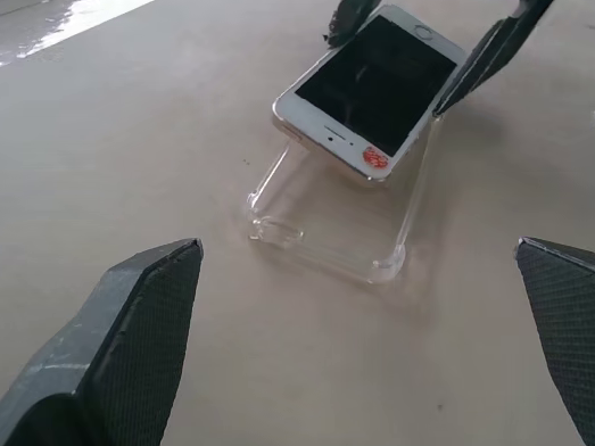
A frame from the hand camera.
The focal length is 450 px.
Query: How far away from the viewer does the spot at (537, 265) sit?
1. 3.7 in 2. 7.5 in 3. 2.6 in 4. 5.3 in
Result: 1
Query: How far away from the viewer does the spot at (333, 170) sit?
1. 8.0 in 2. 16.4 in
Result: 1
Query: How far away from the viewer does the spot at (308, 355) sit?
1. 2.6 in 2. 26.2 in 3. 12.1 in 4. 5.6 in
Result: 4
